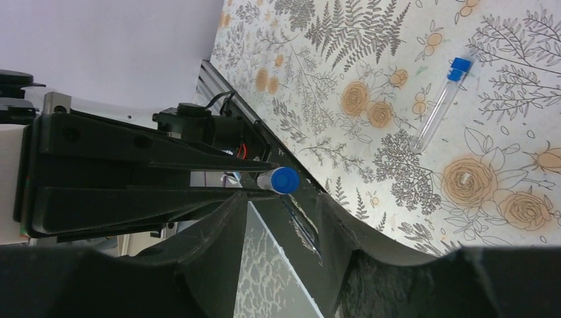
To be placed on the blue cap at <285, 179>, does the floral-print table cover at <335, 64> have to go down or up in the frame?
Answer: down
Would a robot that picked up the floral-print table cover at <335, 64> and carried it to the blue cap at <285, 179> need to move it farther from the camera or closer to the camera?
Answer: closer
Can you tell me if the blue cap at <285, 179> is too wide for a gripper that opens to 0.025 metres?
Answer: no
